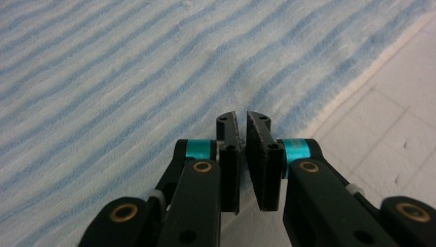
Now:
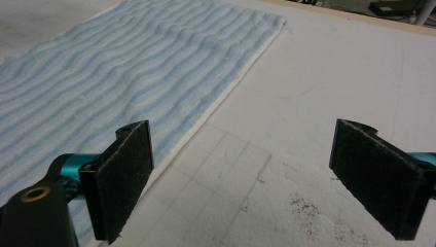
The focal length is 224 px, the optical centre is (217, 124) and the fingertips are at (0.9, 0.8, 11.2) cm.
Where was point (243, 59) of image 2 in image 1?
out of view
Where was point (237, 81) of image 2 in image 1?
[427, 19]
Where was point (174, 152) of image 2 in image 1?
[328, 111]
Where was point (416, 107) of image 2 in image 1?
out of view
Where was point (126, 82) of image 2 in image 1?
out of view
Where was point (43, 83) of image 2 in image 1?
out of view
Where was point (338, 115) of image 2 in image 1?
out of view
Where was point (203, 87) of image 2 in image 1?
[372, 16]
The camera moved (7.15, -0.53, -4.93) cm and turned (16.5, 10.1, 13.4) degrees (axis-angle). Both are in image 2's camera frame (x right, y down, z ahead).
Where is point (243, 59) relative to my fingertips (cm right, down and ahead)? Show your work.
In image 1: out of view, so can't triangulate
Estimated depth ≈ 24.9 cm
Right of the camera = (x − centre x) × depth / focal length = (243 − 217) × 24.9 / 224 = 2.9 cm
Down from the camera = (y − centre y) × depth / focal length = (59 − 124) × 24.9 / 224 = -7.2 cm
Offset = (right, down, depth) − fingertips = (2.9, -7.2, 24.9) − (0.9, 0.8, 11.2) = (2.0, -8.0, 13.7) cm
Would the fingertips close on that exact spot? no
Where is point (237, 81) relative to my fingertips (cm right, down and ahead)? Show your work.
In image 1: (427, 19)
Lens distortion: small
Corrected for the turn = (427, 19) rotated by (-16.5, -10.1, -13.4) degrees = (331, 66)
Disparity in x = 331 − 237 = 94 px
Pixels from centre = 331 − 217 = 114 px
Depth = (focal length × move right − pixels from centre × move ahead) / disparity = (224 × 7.15 − 114 × (-4.93)) / 94 = (1601.6 − (-562.02)) / 94 = 2163.62 / 94 = 23.0 cm
Right of the camera = (x − centre x) × depth / focal length = (237 − 217) × 23.0 / 224 = 2.1 cm
Down from the camera = (y − centre y) × depth / focal length = (81 − 124) × 23.0 / 224 = -4.4 cm
Offset = (right, down, depth) − fingertips = (2.1, -4.4, 23.0) − (0.9, 0.8, 11.2) = (1.2, -5.2, 11.8) cm
Would the fingertips close on that exact spot? no
